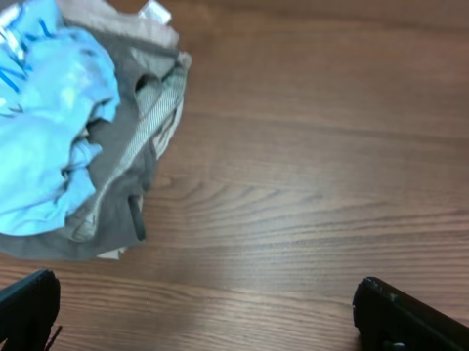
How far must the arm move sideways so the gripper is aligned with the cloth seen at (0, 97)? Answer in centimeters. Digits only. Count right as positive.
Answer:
-20
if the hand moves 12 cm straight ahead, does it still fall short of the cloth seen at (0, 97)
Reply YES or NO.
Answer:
YES
